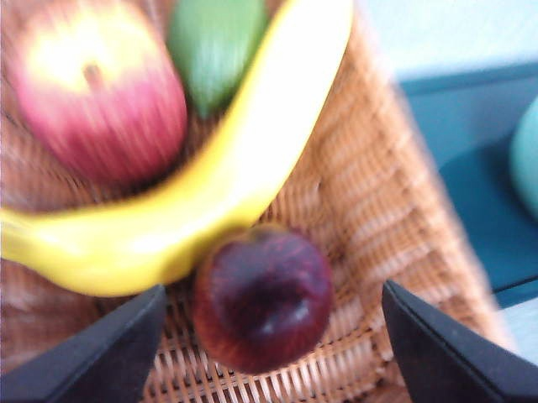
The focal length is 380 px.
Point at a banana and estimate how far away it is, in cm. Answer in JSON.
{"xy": [227, 159], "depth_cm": 18.3}
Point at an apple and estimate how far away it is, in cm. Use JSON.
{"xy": [96, 92], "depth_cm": 16.0}
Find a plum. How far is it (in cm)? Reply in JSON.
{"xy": [261, 297], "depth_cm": 14.1}
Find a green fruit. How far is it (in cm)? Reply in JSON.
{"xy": [214, 45], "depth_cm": 19.9}
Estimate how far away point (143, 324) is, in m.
0.105
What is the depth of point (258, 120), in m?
0.184
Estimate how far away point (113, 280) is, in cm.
16.0
